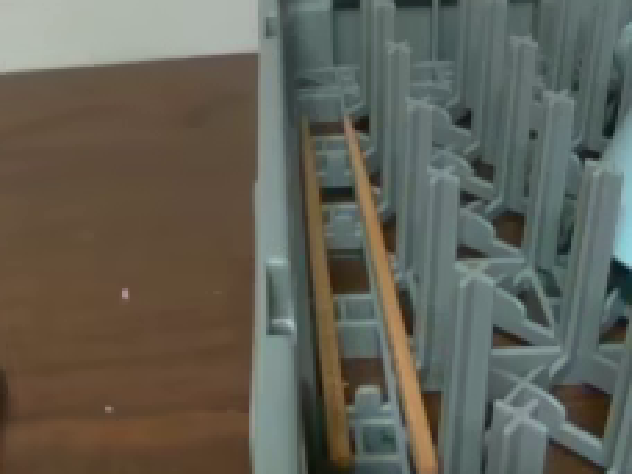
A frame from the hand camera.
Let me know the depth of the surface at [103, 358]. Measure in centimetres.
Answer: 36.2 centimetres
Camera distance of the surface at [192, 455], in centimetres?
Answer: 32.0 centimetres
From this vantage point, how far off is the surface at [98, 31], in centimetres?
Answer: 58.8 centimetres
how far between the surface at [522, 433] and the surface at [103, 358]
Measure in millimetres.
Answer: 205 millimetres
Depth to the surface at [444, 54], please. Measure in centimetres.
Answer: 54.2 centimetres
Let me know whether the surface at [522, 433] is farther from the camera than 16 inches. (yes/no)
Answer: No
